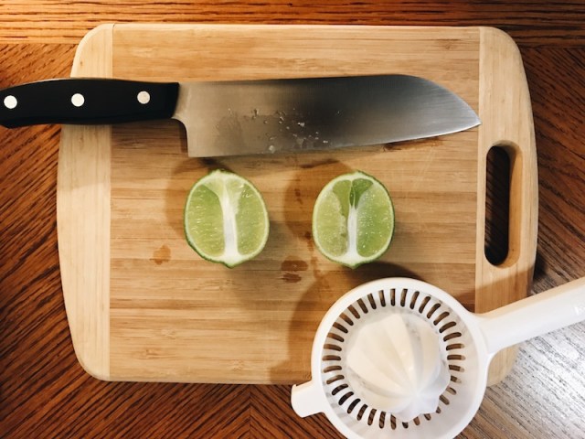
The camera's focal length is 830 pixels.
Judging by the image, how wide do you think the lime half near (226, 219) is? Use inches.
Around 2.0 inches
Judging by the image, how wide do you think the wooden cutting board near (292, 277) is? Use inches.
Around 11.7 inches
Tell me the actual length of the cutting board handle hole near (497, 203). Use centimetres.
Around 7.5 centimetres
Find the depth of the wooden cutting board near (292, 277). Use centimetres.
Around 50.2 centimetres
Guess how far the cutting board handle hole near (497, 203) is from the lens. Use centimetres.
Around 51.7 centimetres
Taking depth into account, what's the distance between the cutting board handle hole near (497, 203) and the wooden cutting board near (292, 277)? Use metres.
Around 0.138 metres
